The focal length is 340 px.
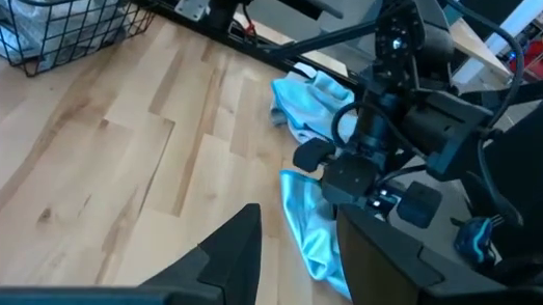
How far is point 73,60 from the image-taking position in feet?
1.589

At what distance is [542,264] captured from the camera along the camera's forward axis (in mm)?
1680

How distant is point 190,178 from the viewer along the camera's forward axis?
1.447 feet

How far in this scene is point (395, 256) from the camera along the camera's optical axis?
6.9 centimetres

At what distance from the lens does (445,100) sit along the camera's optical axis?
32.7cm

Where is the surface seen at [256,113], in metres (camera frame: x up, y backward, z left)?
(0.069, -0.600, 0.026)

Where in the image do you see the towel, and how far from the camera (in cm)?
(308,229), 42.7 cm

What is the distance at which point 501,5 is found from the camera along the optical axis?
320.1cm

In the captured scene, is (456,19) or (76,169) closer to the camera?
(76,169)

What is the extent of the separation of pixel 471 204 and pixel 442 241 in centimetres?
58.1

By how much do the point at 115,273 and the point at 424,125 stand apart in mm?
335

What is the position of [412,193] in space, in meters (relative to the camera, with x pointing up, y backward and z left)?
(-0.048, -0.395, -0.166)

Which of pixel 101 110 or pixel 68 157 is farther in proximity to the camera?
pixel 101 110

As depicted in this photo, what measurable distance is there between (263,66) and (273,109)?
14.9 cm

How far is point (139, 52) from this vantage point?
1.856 feet

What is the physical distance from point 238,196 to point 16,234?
24.4 centimetres

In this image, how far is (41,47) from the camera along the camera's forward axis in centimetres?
41.7

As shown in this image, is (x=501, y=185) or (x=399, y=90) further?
(x=501, y=185)
